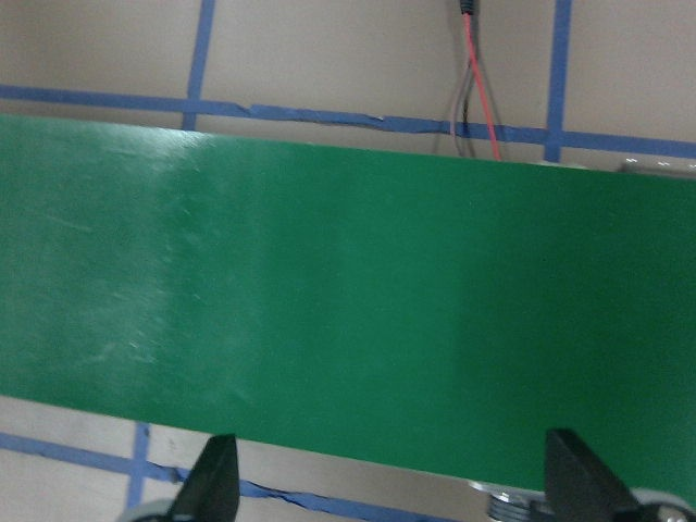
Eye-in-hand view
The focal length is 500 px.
Input: So how far away from us is the spot at (432,121) in this picture?
Output: 32.6 centimeters
Input: How far into the scene is the spot at (408,140), counting from the camera?
Output: 32.7 centimeters
Input: What's the distance from my viewpoint to the spot at (295,498)?
Output: 31.8 centimeters
Input: Which has the lower depth value, the spot at (122,475) or the spot at (463,259)?
Output: the spot at (463,259)
Input: Which of the spot at (352,255) and the spot at (661,39) is at the front, depth-wise?
Output: the spot at (352,255)
